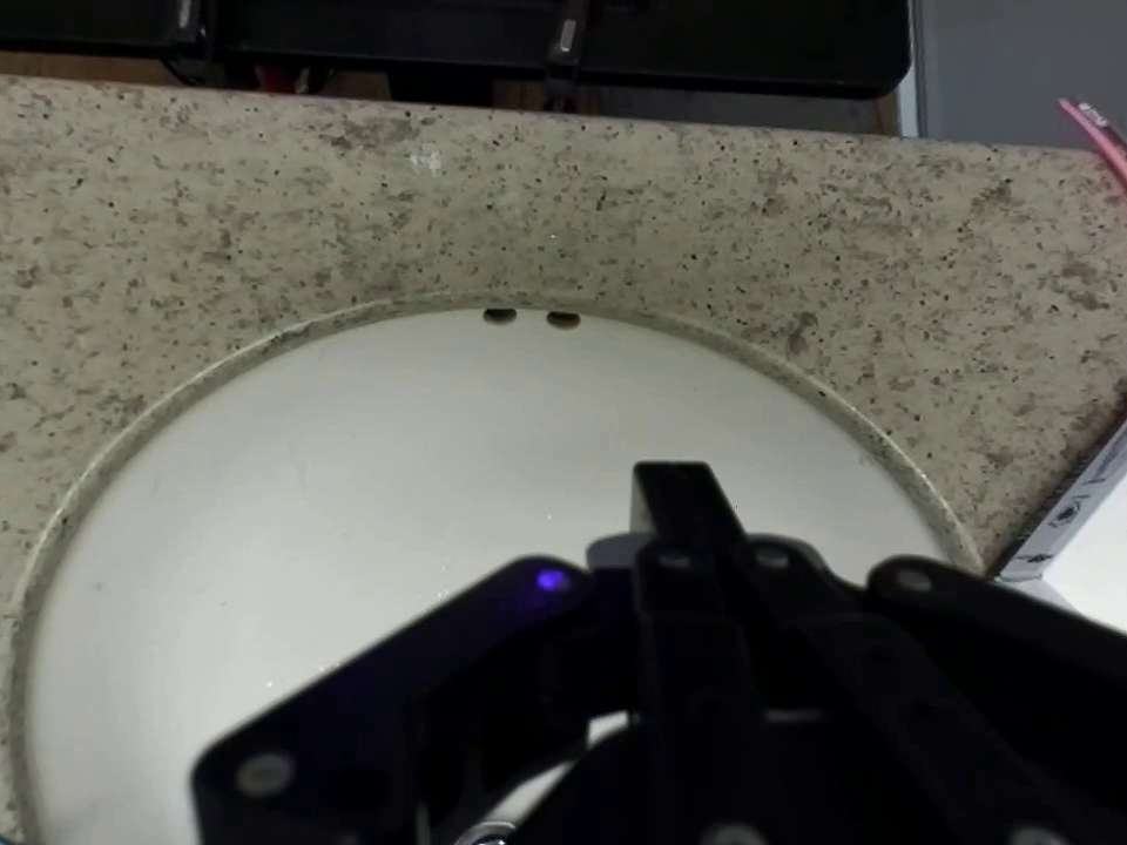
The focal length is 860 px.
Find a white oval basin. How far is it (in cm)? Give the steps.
Position in the image: (318, 506)
Edge pixels: (13, 666), (817, 382)
Size in the image = sqrt((817 - 13)^2 + (666 - 382)^2) = 853 px
Actual size ≈ 37.4 cm
Depth = focal length * actual size / size in the image = 860 * 37.4 / 853 = 37.7 cm
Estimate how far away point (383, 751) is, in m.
0.090
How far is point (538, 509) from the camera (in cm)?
38.5
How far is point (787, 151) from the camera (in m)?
0.418
